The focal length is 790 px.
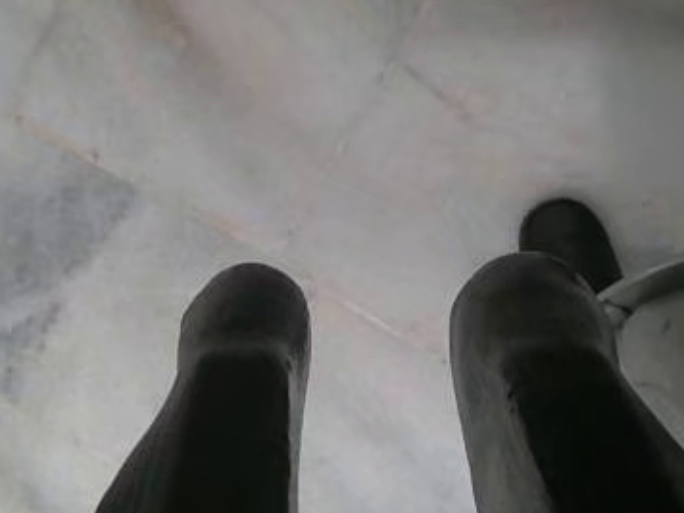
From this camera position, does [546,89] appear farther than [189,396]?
Yes

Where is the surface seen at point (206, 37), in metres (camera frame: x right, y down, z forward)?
(-0.106, -0.172, 0.614)

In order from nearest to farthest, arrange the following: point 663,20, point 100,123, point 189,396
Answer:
point 189,396 < point 663,20 < point 100,123

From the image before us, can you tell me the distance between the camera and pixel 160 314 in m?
0.659

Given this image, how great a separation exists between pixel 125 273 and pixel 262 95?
0.623ft

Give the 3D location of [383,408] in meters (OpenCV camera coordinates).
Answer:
(0.033, 0.124, 0.639)

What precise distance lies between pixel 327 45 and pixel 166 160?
0.159 m

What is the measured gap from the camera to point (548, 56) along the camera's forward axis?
579mm

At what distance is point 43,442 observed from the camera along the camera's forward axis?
27.57 inches

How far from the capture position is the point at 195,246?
2.111ft

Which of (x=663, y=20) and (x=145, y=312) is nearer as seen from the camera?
(x=663, y=20)

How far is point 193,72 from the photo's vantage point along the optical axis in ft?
2.034

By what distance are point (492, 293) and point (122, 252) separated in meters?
0.599

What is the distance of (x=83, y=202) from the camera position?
65.3cm

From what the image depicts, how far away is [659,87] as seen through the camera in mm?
571

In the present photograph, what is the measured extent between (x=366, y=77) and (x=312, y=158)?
0.074 meters

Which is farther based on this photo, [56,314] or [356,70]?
[56,314]

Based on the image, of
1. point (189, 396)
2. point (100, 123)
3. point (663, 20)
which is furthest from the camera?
point (100, 123)

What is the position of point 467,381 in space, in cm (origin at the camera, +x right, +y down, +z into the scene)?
(1.5, 1.4, 9.1)

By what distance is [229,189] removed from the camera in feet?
2.068

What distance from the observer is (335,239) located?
0.623 m

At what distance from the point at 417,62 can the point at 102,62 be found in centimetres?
25.3

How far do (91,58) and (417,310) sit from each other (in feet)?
1.089
